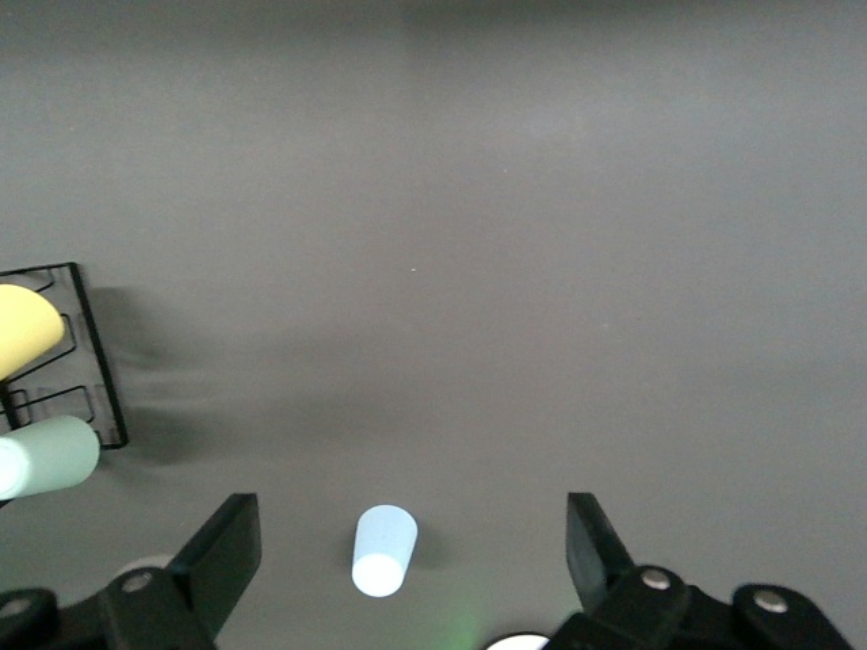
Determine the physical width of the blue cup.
Maybe 0.067 meters.
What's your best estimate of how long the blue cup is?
0.106 meters or so.
